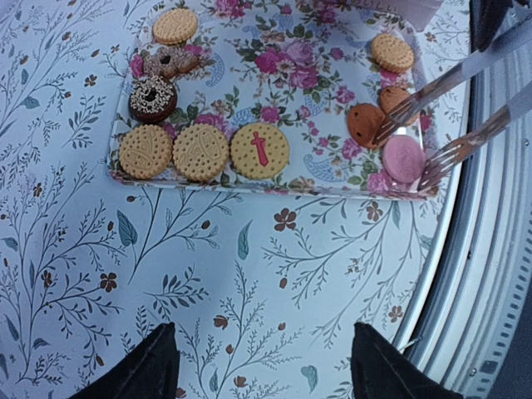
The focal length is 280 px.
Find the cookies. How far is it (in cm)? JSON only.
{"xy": [200, 152], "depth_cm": 22.2}
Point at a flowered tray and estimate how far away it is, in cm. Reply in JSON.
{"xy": [324, 83], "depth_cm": 24.6}
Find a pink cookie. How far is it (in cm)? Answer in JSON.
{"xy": [403, 158], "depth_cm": 23.5}
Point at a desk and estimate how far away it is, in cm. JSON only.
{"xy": [208, 274], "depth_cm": 21.9}
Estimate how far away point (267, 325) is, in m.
0.213
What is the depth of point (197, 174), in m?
0.219
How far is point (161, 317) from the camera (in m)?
0.212
